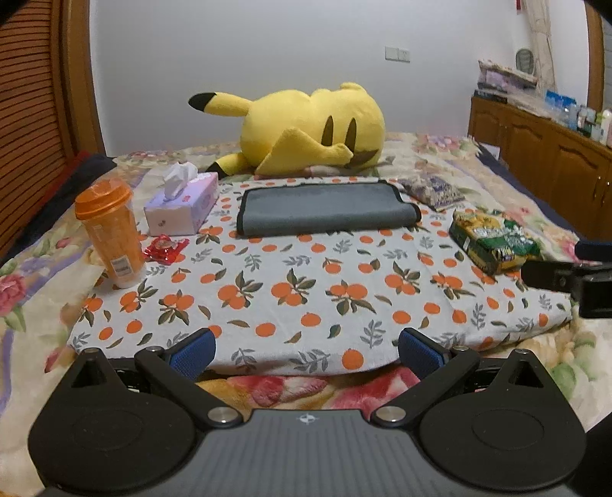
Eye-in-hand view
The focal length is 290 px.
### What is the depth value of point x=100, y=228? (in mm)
272 millimetres

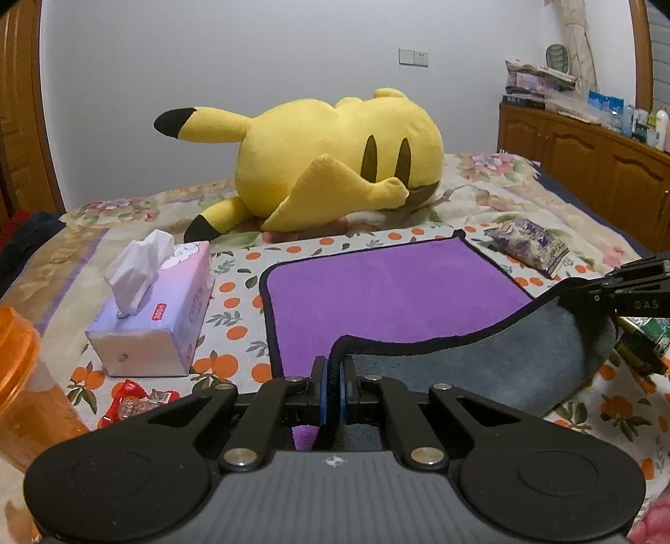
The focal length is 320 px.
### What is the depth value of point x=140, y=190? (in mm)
1388 millimetres

